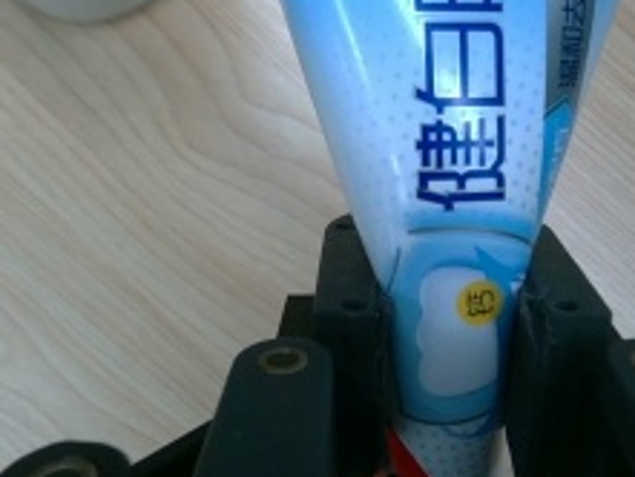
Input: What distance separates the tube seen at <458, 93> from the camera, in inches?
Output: 2.9
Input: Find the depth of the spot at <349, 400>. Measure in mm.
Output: 79
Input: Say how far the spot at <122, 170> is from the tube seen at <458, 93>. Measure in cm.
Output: 17.0
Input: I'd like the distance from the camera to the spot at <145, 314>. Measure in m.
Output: 0.216
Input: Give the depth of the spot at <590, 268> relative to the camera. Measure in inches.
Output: 7.8
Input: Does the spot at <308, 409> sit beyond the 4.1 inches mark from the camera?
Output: nope
